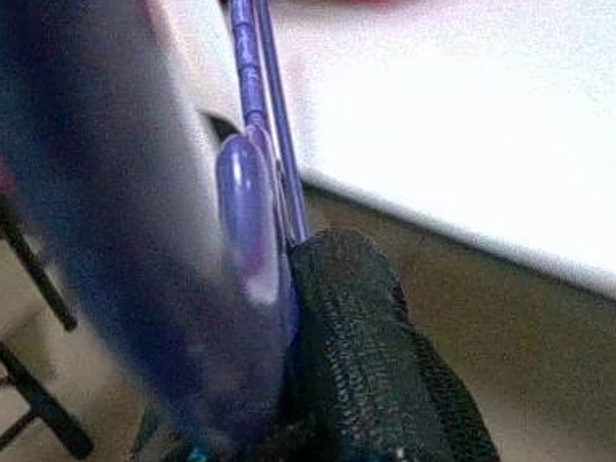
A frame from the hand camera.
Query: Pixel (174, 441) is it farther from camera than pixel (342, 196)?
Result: No
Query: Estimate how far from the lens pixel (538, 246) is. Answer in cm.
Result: 26.7 centimetres
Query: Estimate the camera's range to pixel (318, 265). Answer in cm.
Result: 7.6 centimetres
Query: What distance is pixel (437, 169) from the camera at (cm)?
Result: 30.1 centimetres
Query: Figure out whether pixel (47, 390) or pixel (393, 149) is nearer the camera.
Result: Pixel (393, 149)
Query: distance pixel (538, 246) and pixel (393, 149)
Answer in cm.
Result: 8.0 centimetres
